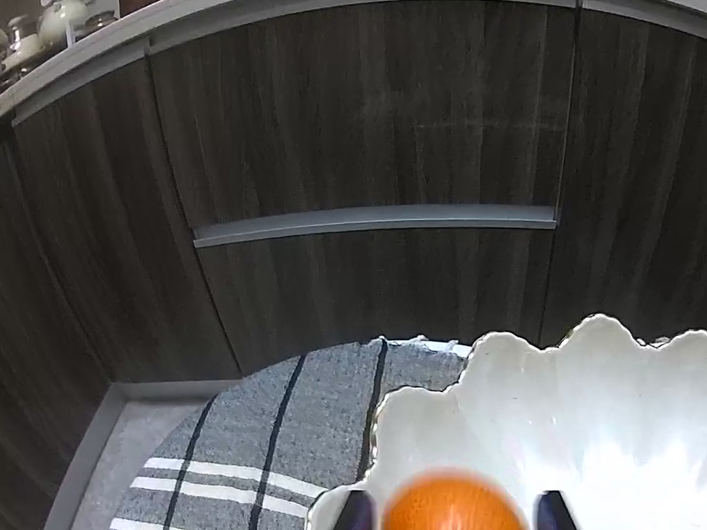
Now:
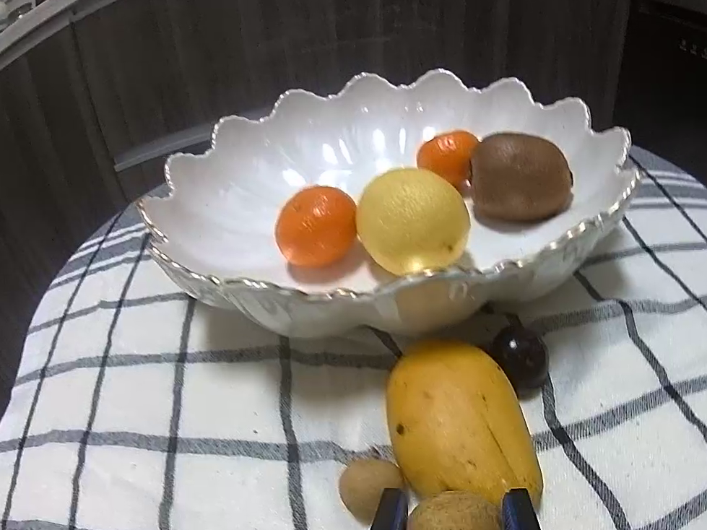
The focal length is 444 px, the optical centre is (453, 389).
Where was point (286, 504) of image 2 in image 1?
out of view
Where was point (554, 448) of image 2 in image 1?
out of view
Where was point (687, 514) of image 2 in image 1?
out of view
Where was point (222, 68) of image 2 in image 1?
[335, 149]
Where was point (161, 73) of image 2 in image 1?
[257, 140]
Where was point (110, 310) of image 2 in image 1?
out of view
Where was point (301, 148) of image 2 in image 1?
[505, 443]
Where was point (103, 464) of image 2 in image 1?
out of view
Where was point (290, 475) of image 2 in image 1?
out of view
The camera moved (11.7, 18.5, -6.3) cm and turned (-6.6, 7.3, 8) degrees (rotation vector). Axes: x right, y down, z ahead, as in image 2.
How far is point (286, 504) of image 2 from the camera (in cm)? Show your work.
Match in image 1: out of view, so can't triangulate
Estimated depth: about 15.9 cm
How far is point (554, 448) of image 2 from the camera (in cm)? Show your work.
Match in image 1: out of view, so can't triangulate
Estimated depth: about 17.6 cm
